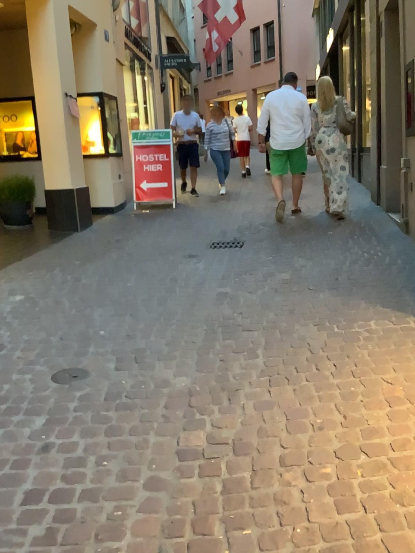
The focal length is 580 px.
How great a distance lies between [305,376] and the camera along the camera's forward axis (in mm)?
2898

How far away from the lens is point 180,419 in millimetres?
2612

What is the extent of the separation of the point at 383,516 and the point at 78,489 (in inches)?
42.1

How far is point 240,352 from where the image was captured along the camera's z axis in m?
3.30

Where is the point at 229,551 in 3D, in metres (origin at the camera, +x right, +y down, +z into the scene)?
(0.07, 0.84, 1.80)

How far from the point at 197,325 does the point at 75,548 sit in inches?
79.7

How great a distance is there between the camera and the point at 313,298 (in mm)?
4078

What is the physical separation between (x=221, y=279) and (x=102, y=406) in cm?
217

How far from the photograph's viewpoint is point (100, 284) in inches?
189

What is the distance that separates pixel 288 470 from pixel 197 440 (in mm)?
439

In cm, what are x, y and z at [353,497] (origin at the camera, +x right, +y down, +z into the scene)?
(49, 74, 196)

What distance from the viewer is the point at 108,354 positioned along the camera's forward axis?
3371mm

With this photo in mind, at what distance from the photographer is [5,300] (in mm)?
4473

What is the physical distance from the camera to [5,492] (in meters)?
2.15

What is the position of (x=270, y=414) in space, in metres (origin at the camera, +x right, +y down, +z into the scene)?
(0.28, 0.61, 2.58)

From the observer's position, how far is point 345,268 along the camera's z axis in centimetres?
471
